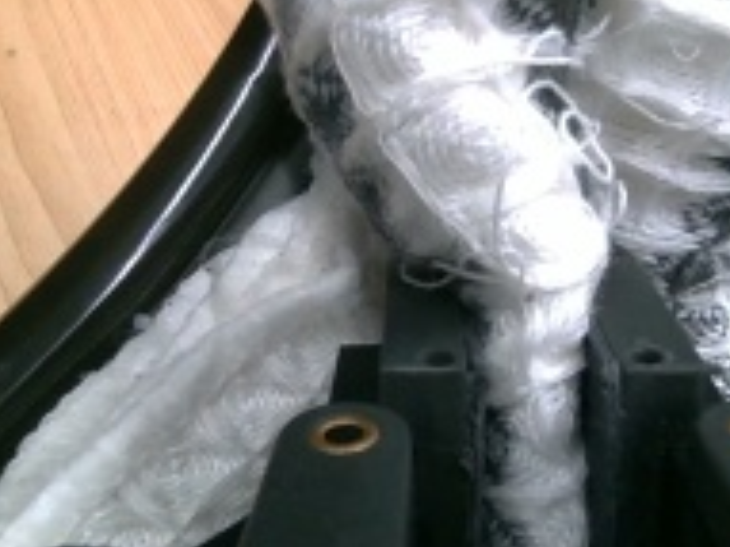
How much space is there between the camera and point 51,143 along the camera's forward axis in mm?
297

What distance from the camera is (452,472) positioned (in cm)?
7.7

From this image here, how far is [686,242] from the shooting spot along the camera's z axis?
0.358 ft

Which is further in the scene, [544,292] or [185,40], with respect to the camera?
[185,40]

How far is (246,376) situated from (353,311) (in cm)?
1.6

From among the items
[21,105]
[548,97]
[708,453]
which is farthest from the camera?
[21,105]

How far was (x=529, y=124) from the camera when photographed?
8.3 cm

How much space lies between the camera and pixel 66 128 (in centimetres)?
30.2

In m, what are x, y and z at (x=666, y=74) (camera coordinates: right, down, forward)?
(0.034, -0.022, 0.090)

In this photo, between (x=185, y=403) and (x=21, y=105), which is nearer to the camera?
(x=185, y=403)

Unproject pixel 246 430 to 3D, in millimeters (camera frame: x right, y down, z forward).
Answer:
(-14, 19, 101)

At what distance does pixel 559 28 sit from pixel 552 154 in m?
0.014

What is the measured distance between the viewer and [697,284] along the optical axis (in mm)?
118

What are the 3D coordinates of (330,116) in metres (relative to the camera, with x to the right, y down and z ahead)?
(-0.003, -0.016, 0.087)

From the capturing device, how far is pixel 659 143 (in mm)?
95

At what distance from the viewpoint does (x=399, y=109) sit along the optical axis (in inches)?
3.24

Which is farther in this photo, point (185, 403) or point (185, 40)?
point (185, 40)

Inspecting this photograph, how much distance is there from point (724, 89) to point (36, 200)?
243mm

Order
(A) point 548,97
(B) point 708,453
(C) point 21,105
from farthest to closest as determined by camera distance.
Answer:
(C) point 21,105
(A) point 548,97
(B) point 708,453

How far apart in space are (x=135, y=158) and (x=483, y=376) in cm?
24.7

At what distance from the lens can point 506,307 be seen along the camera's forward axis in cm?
8.5
